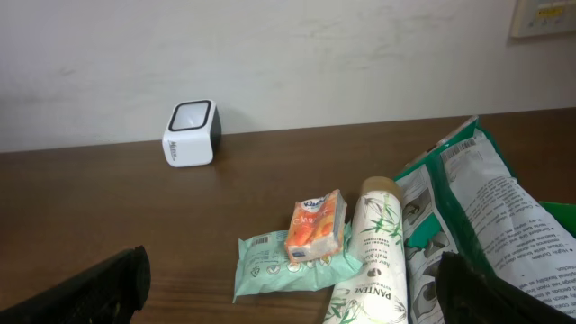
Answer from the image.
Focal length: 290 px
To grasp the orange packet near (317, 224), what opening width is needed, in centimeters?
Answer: Probably around 5.5 centimeters.
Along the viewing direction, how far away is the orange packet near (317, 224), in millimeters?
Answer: 268 millimeters, roughly.
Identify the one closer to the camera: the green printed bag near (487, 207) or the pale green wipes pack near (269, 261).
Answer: The closer one is the green printed bag.
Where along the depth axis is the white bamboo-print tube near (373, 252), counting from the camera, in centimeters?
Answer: The white bamboo-print tube near (373, 252) sits about 25.9 centimeters away.
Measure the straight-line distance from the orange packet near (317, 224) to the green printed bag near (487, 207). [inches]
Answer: roughly 5.3 inches
